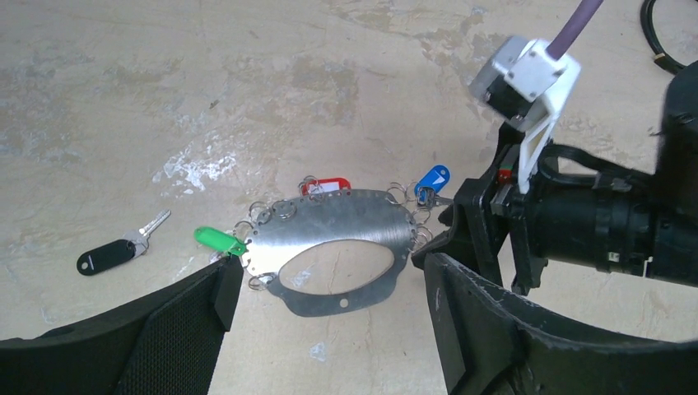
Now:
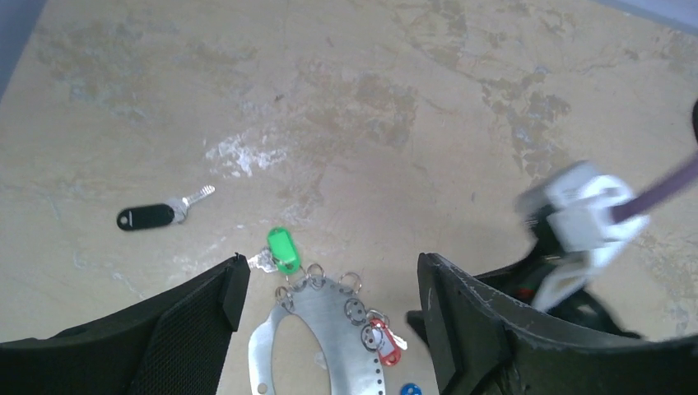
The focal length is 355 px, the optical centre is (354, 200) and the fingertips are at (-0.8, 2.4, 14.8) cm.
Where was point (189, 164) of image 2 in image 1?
[138, 194]
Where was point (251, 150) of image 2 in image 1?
[198, 164]
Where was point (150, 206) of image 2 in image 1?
[107, 245]
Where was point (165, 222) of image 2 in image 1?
[127, 257]
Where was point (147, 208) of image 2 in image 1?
[105, 247]
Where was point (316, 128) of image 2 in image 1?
[259, 126]
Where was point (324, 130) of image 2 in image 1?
[268, 125]
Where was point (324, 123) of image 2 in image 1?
[267, 119]
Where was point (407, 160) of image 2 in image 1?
[359, 135]
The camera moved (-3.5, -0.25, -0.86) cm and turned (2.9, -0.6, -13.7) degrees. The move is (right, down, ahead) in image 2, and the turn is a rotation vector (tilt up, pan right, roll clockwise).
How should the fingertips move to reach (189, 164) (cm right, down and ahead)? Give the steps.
Match in image 1: (138, 194)
Lens distortion: small
With the camera's turn undone = (138, 194) rotated by (-2.9, 0.6, 13.7) degrees = (149, 162)
Parallax in x = 149 − 189 = -40 px
Pixels from centre = 149 − 354 = -205 px
Depth = (focal length × move right − pixels from centre × move ahead) ÷ parallax = (355 × (-3.5) − (-205) × (-0.86)) ÷ (-40) = (-1242.5 − 176.3) ÷ (-40) = -1418.8 ÷ (-40) = 35.5 cm
Right of the camera = (x − centre x) × depth ÷ focal length = (189 − 354) × 35.5 ÷ 355 = -16.5 cm
Down from the camera = (y − centre y) × depth ÷ focal length = (164 − 200) × 35.5 ÷ 355 = -3.6 cm
From the fingertips = (right, down, depth) − fingertips = (-16.5, -3.6, 35.5) − (-0.8, 2.4, 14.8) = (-15.7, -6.0, 20.7) cm
Is that point where the fingertips would close? no
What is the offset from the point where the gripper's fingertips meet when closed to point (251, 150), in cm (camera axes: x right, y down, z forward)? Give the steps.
Match in image 1: (198, 164)
Lens distortion: small
With the camera's turn undone = (198, 164) rotated by (-2.9, 0.6, 13.7) degrees = (214, 147)
Parallax in x = 214 − 251 = -37 px
Pixels from centre = 214 − 354 = -140 px
Depth = (focal length × move right − pixels from centre × move ahead) ÷ parallax = (355 × (-3.5) − (-140) × (-0.86)) ÷ (-37) = (-1242.5 − 120.4) ÷ (-37) = -1362.9 ÷ (-37) = 36.8 cm
Right of the camera = (x − centre x) × depth ÷ focal length = (251 − 354) × 36.8 ÷ 355 = -10.7 cm
Down from the camera = (y − centre y) × depth ÷ focal length = (150 − 200) × 36.8 ÷ 355 = -5.2 cm
From the fingertips = (right, down, depth) − fingertips = (-10.7, -5.2, 36.8) − (-0.8, 2.4, 14.8) = (-9.9, -7.6, 22.0) cm
Is that point where the fingertips would close? no
